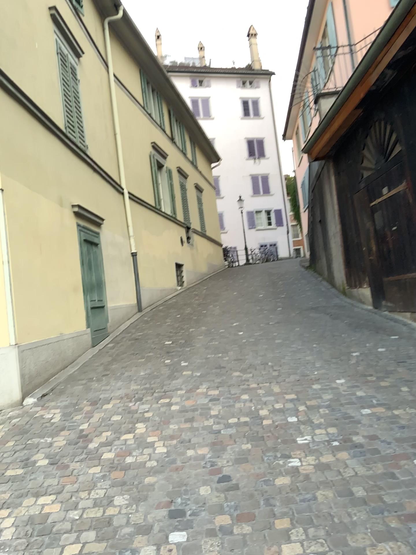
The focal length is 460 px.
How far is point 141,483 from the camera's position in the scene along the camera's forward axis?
2902 millimetres

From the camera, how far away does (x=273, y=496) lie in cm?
262

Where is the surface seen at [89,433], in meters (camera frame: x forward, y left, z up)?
(3.74, 0.97, -1.27)

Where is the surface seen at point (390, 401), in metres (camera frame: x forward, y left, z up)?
(3.81, -1.49, -1.03)

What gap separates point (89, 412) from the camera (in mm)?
4234

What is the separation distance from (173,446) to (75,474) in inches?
27.4

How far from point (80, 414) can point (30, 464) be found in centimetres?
90

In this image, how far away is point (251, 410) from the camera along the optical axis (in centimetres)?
397

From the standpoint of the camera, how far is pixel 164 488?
9.28ft

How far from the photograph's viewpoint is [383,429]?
3.32 m

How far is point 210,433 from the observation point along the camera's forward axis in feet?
11.7

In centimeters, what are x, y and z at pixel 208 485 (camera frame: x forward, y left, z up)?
(280, 1, -127)

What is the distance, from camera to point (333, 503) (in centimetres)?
250

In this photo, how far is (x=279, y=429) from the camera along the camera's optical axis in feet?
11.5
